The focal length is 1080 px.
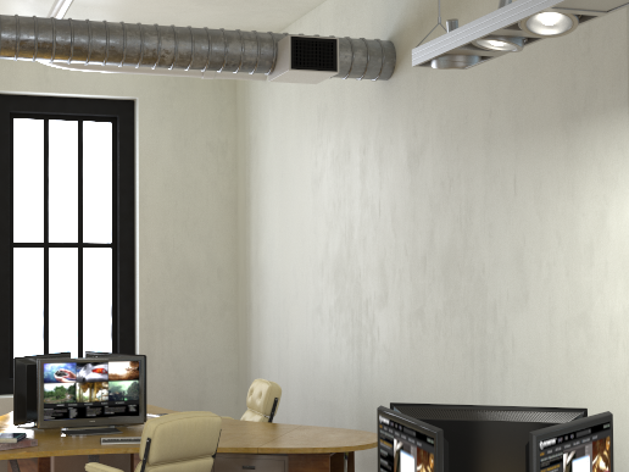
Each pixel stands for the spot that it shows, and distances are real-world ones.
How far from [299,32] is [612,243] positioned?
5261 millimetres

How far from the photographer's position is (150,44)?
7917mm

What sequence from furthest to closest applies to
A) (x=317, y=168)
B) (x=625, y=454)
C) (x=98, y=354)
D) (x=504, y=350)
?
1. (x=317, y=168)
2. (x=98, y=354)
3. (x=504, y=350)
4. (x=625, y=454)

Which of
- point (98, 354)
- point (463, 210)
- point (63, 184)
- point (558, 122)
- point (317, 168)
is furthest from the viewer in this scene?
point (63, 184)

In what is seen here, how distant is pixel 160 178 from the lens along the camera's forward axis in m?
12.1

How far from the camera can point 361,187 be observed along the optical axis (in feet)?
30.3

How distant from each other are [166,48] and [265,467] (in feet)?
10.3

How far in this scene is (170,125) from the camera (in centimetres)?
1218

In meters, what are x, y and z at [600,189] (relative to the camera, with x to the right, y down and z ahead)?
(1.59, -0.26, 6.25)

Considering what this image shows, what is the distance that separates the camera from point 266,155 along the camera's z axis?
11.5 m

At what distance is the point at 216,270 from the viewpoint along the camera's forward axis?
12301 millimetres

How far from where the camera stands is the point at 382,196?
8861mm

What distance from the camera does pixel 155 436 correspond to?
6416 millimetres

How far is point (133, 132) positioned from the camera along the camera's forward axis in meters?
12.2

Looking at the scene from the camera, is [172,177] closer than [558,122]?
No

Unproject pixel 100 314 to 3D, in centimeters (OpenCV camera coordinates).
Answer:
(-401, 146, 1994)

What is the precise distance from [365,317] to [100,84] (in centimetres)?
460

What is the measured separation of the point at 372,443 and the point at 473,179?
1923mm

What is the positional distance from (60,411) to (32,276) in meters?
12.0

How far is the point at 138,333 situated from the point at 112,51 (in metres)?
4.80

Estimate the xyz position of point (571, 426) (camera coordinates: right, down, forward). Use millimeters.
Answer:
(924, 692, 4021)

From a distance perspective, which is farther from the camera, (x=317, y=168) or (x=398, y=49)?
(x=317, y=168)

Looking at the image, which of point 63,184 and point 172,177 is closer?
point 172,177
